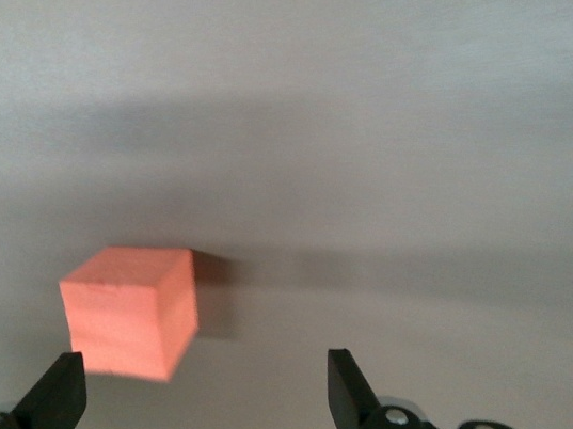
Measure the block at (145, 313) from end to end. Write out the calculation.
True size ~ 8.5 cm
Edges: (65, 311), (199, 316)
Apparent size = sqrt((199 - 65)**2 + (316 - 311)**2) = 134 px
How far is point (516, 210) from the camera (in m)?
0.218
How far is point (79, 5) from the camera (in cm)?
24.0
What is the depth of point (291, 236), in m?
0.252
